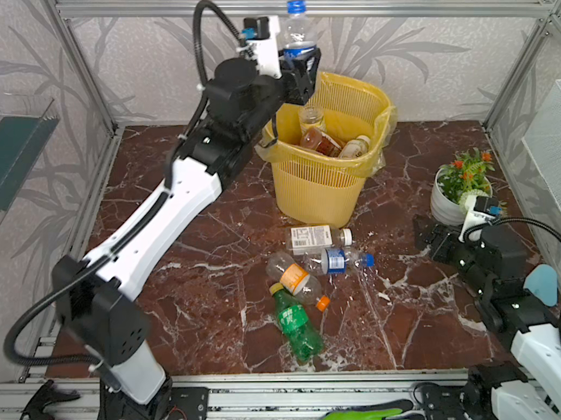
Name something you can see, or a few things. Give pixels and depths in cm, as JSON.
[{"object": "orange white milk tea bottle", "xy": [355, 148], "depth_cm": 93.1}, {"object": "green soda bottle", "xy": [307, 346], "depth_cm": 77.3}]
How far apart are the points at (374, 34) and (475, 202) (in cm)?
52.9
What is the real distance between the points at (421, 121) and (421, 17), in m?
0.348
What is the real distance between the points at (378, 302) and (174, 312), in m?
0.448
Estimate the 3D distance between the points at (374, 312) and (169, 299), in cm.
45.4
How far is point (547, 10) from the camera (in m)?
0.961
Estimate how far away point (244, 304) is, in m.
0.883
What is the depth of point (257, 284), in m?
0.913
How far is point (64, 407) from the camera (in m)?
0.786
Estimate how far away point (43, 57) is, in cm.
95.3
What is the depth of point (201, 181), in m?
0.512
